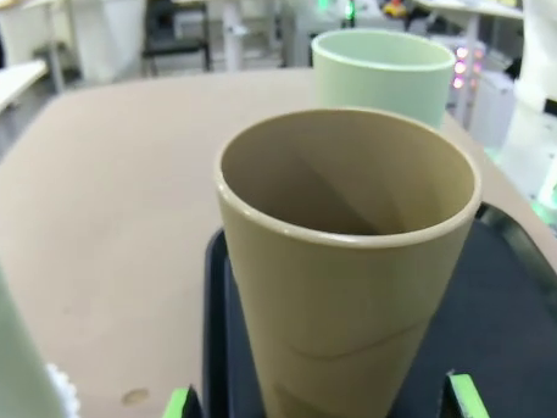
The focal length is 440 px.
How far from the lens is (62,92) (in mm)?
3113

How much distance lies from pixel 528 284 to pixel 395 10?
1819mm

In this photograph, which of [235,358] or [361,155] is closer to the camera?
[361,155]

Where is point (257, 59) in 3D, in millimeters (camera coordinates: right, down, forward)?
(-164, -1174, 3357)

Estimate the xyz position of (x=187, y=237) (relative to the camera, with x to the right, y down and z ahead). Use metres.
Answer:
(-0.075, 0.022, 0.363)

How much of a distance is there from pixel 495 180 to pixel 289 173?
337mm

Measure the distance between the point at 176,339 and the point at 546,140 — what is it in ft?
1.947

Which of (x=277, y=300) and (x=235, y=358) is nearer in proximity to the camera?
(x=277, y=300)

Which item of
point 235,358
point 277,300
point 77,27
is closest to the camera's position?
point 277,300

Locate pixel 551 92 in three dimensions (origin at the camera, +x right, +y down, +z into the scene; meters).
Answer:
(0.392, -0.178, 0.548)

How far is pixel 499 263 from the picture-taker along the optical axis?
1.066ft

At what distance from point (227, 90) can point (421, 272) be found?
565 mm

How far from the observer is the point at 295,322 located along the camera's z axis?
0.420 feet

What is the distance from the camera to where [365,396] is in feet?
0.515

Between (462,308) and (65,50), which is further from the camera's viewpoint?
(65,50)

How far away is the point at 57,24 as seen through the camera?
3136 millimetres

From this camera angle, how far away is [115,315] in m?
0.294

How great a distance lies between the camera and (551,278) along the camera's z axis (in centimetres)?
29.6

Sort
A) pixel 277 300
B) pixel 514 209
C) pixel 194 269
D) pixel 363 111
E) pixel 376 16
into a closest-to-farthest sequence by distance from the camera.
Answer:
pixel 277 300, pixel 363 111, pixel 194 269, pixel 514 209, pixel 376 16

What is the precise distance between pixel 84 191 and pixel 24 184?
0.091 m

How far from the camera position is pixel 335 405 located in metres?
0.159

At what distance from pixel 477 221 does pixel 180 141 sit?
12.98 inches

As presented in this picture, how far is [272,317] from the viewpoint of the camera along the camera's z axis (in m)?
0.135
